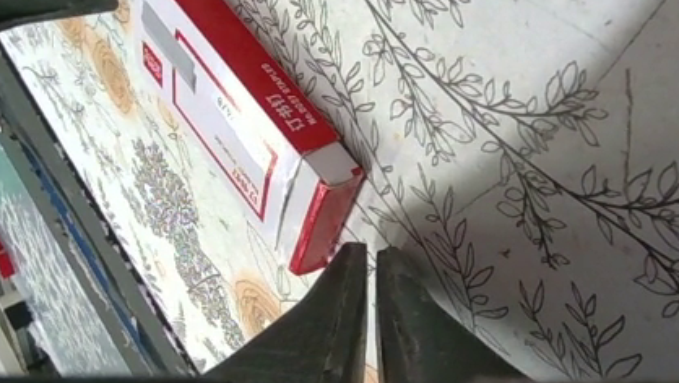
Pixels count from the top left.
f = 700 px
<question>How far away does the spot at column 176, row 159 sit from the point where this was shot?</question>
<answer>Approximately 23.5 cm</answer>
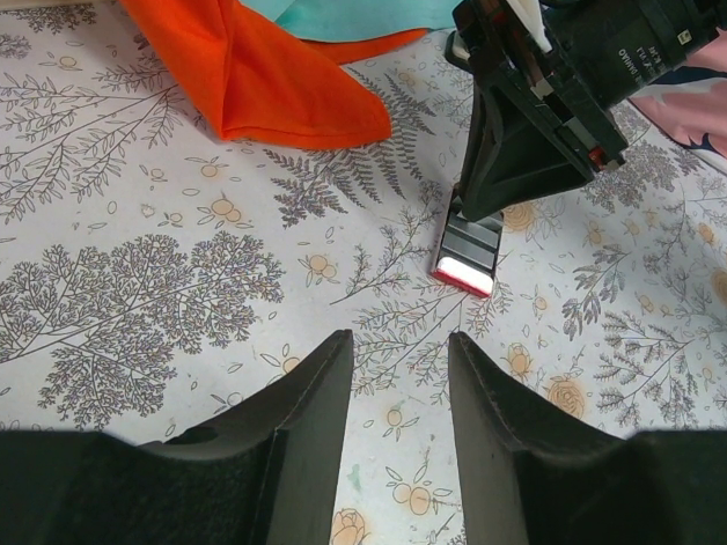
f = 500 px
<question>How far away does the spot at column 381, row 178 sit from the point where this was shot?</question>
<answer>Approximately 32.4 cm</answer>
